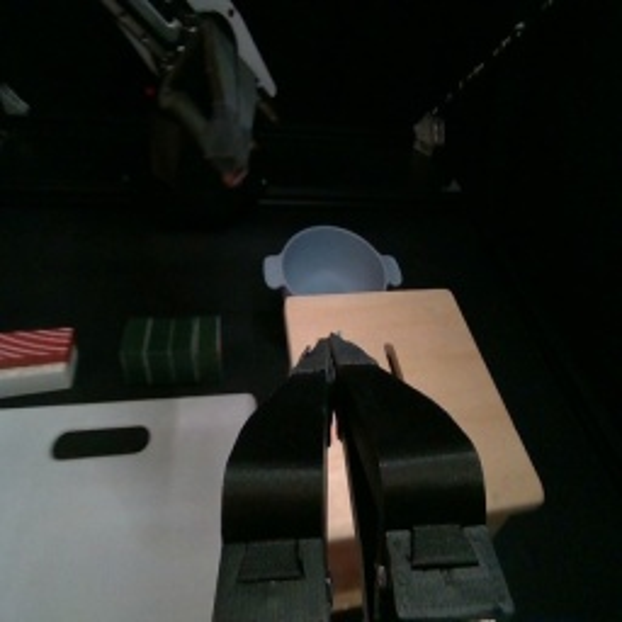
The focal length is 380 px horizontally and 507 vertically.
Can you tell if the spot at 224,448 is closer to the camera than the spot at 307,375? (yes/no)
No.

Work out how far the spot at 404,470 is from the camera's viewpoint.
7 cm.

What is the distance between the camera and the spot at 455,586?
7 cm.

